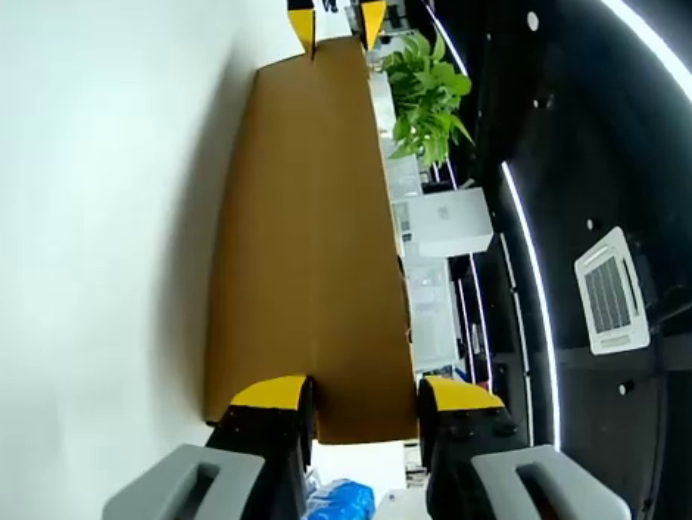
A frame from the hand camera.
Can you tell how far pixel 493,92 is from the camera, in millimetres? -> Around 3598 millimetres.
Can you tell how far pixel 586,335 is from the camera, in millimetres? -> Around 2517 millimetres.
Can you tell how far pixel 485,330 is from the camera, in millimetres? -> Around 5324 millimetres.
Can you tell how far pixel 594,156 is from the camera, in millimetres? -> Around 1993 millimetres.
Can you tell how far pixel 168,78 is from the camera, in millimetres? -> Around 130 millimetres.
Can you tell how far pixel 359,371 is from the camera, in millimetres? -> Around 118 millimetres.
